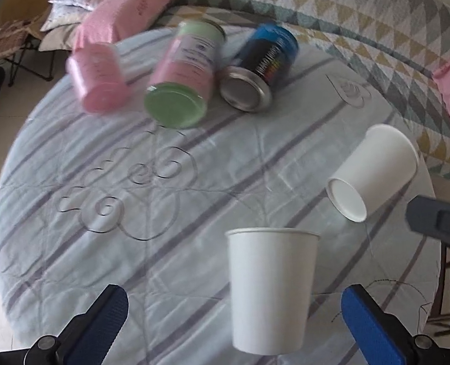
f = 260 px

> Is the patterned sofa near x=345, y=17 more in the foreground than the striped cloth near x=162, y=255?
nope
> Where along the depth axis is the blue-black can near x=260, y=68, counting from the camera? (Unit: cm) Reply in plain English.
The blue-black can near x=260, y=68 sits about 25.1 centimetres away.
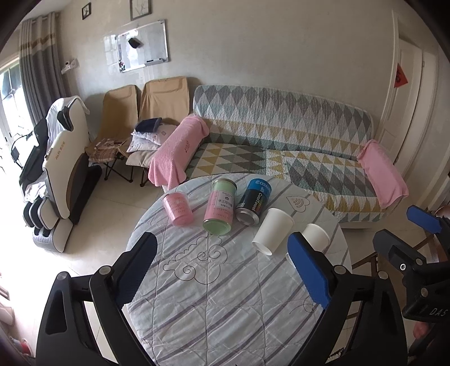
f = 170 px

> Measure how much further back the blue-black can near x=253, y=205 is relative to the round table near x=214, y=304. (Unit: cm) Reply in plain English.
Close to 11.2 centimetres.
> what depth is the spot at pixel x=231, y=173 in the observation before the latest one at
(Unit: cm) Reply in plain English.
The spot at pixel x=231, y=173 in the observation before the latest one sits about 26.1 centimetres away.
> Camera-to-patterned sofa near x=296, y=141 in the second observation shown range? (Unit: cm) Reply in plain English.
I'd estimate 127.0 centimetres.
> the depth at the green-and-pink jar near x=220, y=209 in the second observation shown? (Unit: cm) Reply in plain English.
That's 38.8 centimetres.
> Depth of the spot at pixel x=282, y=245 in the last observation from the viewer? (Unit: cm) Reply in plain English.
Roughly 38.0 centimetres from the viewpoint.
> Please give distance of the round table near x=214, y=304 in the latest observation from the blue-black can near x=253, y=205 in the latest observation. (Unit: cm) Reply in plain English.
Around 23.9 centimetres.
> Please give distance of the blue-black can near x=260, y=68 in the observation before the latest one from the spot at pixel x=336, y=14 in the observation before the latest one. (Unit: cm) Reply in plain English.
110.0 centimetres
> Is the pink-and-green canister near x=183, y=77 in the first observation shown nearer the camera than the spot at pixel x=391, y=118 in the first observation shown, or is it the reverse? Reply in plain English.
Going with the pink-and-green canister near x=183, y=77 in the first observation shown.
